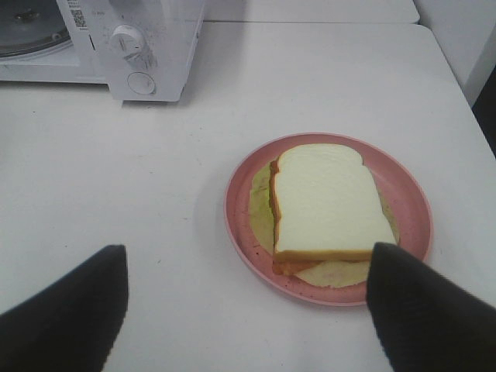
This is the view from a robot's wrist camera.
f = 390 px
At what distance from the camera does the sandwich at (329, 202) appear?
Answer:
37.5 centimeters
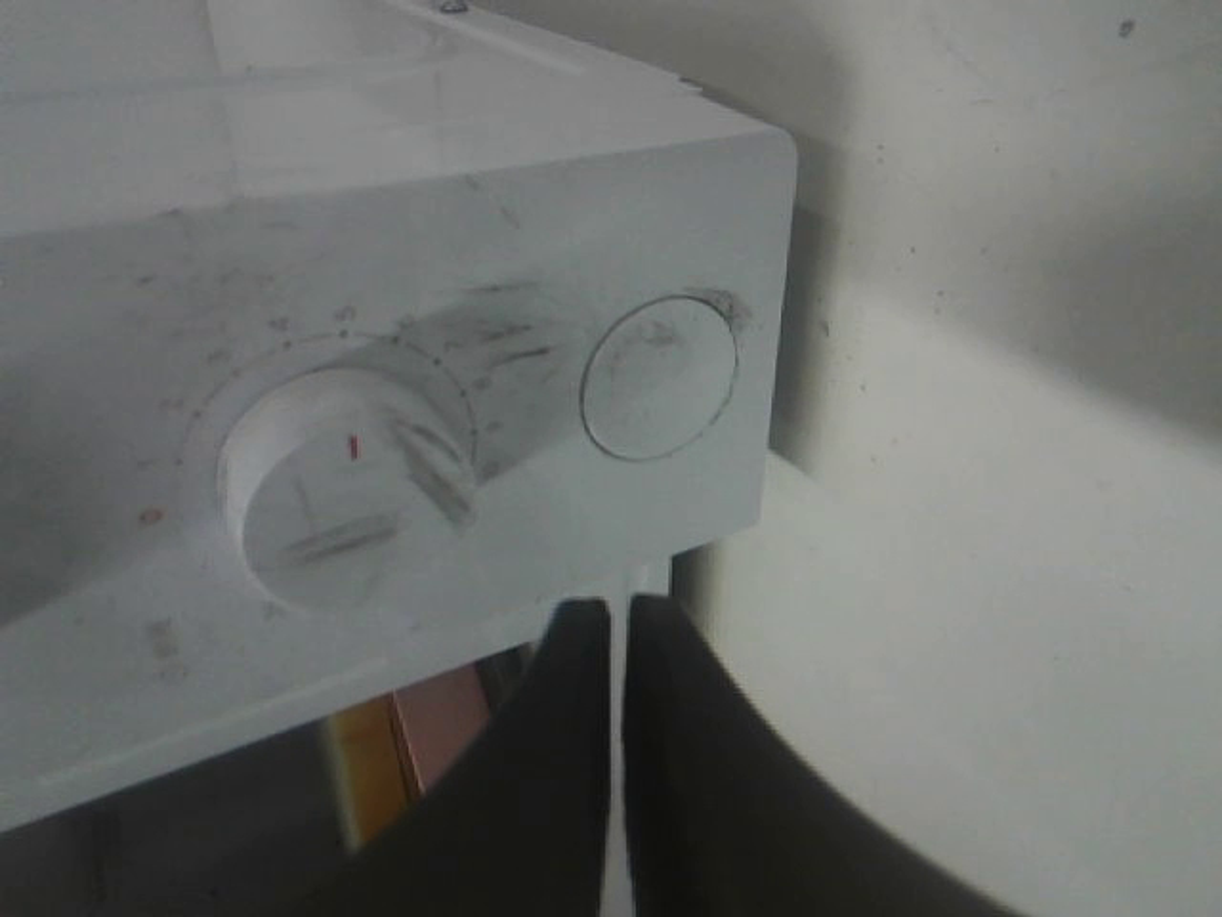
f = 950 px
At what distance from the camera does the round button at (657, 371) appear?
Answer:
18.1 centimeters
